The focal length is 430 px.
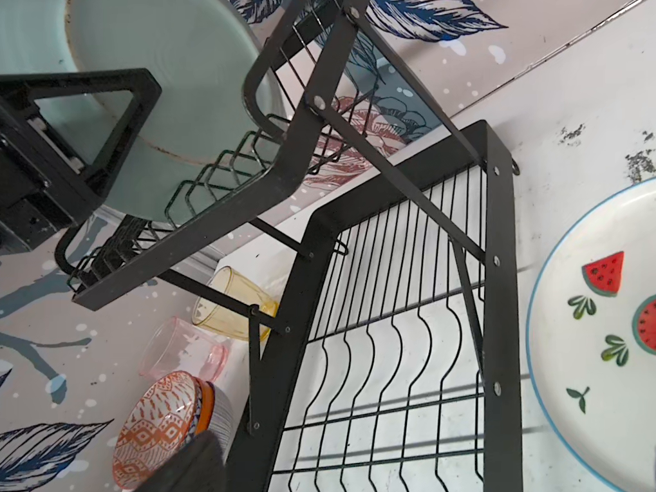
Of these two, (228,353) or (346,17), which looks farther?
(228,353)

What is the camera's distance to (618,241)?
288 mm

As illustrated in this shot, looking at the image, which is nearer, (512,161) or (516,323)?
(516,323)

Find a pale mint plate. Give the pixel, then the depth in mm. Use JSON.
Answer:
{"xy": [145, 22], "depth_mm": 307}

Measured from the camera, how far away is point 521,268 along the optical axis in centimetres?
37.3

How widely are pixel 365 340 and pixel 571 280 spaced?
22.8 centimetres

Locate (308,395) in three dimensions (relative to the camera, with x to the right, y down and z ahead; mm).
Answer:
(-15, 146, 494)

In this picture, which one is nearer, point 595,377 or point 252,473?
point 595,377

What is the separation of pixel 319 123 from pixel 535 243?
0.242m

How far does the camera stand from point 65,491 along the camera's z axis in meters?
0.820

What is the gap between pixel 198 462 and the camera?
100 mm

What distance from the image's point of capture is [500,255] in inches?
13.21

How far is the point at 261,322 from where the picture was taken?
50.6 cm

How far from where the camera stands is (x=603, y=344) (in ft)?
0.874

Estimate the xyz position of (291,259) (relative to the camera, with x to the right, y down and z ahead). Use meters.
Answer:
(-0.052, 0.018, 0.749)

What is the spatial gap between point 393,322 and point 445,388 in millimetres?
95

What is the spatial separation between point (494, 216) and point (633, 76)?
21.0 centimetres

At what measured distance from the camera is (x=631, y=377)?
0.799 feet
